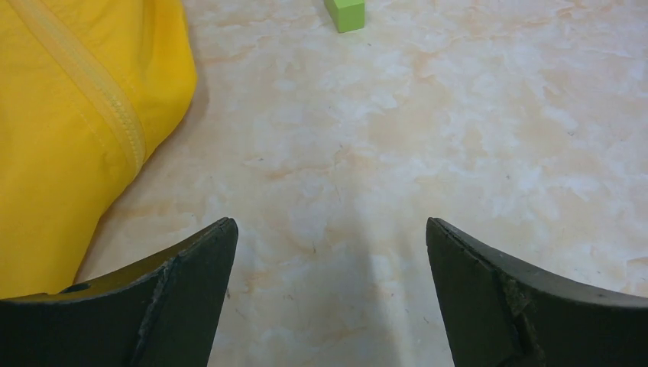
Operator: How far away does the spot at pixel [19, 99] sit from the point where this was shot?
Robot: It's 17.5 centimetres away.
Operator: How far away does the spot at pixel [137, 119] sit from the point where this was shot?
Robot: It's 19.4 centimetres away.
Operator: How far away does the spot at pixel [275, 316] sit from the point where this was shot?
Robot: It's 18.4 centimetres away.
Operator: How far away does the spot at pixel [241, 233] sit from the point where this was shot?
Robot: It's 20.9 centimetres away.
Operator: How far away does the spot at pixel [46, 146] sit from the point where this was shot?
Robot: It's 16.9 centimetres away.
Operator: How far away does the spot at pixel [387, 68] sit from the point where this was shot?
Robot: It's 27.4 centimetres away.
